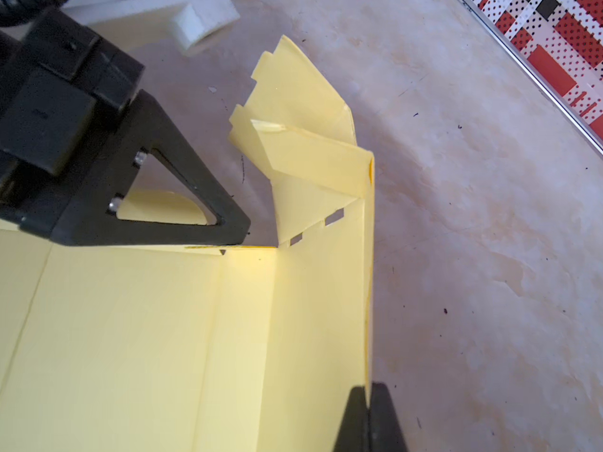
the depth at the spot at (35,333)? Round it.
Looks like 21 centimetres.
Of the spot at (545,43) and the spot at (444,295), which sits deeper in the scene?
The spot at (545,43), by depth.
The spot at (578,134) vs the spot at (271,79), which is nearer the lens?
the spot at (271,79)
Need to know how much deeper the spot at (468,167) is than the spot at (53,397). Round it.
Depth difference is 8 centimetres.
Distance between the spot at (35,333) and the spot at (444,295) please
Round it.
My estimate is 26 centimetres.
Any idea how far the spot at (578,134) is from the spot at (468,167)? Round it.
About 16 centimetres, straight-line.
